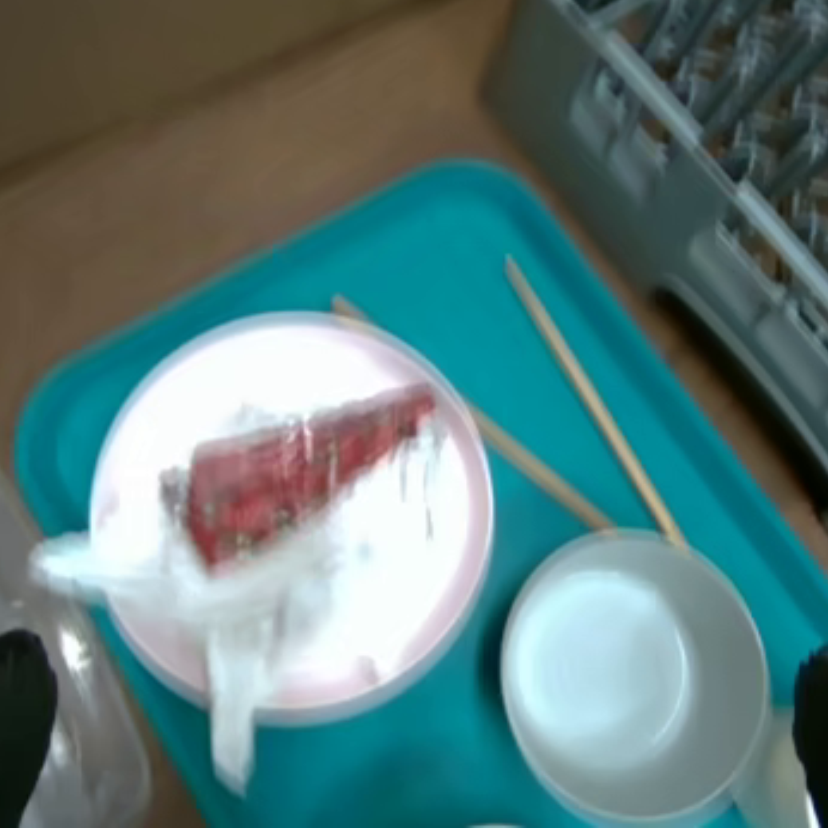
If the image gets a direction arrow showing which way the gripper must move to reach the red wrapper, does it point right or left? Left
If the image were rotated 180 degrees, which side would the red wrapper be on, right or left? Right
